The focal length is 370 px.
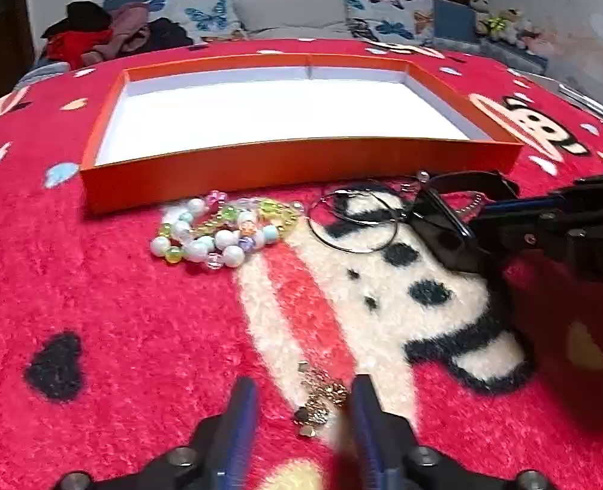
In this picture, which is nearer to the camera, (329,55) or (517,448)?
(517,448)

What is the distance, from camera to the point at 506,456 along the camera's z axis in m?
0.107

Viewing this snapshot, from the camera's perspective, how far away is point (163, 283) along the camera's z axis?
159 mm

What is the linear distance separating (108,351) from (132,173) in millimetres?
93

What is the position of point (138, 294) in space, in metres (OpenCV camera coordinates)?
(-0.073, 0.021, 0.153)

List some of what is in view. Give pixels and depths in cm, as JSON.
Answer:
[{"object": "red blanket", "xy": [63, 294], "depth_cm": 15.0}, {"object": "orange tray", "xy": [292, 167], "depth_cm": 20.8}]

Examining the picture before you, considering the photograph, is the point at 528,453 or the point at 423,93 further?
the point at 423,93

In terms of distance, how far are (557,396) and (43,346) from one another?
0.230 m

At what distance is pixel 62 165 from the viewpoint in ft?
0.763

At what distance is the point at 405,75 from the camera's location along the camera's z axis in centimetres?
37.5

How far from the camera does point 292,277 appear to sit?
165mm

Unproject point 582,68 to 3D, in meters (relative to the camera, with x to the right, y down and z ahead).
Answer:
(1.559, -1.062, 1.450)

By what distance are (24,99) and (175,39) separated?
3.721 ft

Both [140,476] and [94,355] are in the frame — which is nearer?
[140,476]

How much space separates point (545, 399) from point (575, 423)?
0.020 metres

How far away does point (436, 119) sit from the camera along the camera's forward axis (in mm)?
318

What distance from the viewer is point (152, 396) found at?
0.120 m

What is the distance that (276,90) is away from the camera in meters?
0.326
